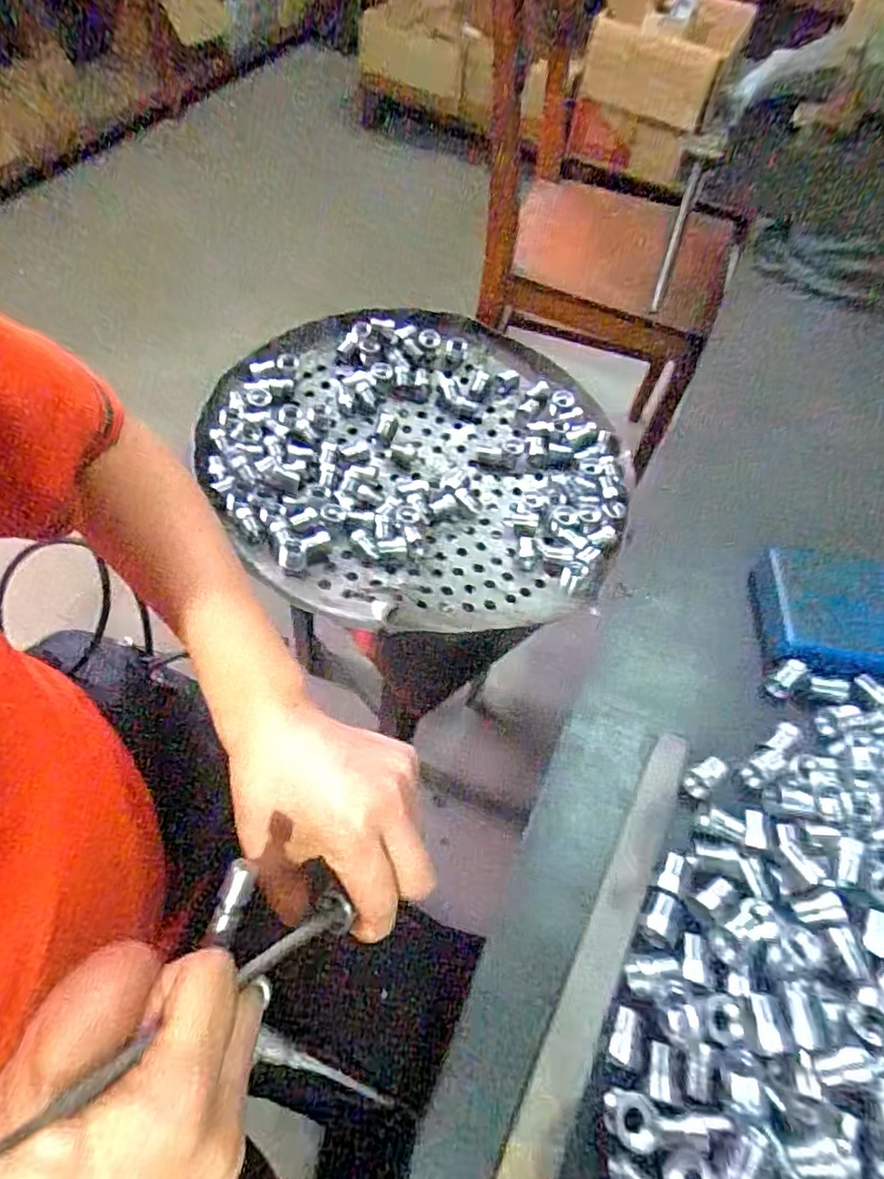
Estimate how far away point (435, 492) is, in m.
0.529
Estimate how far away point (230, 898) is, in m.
0.219
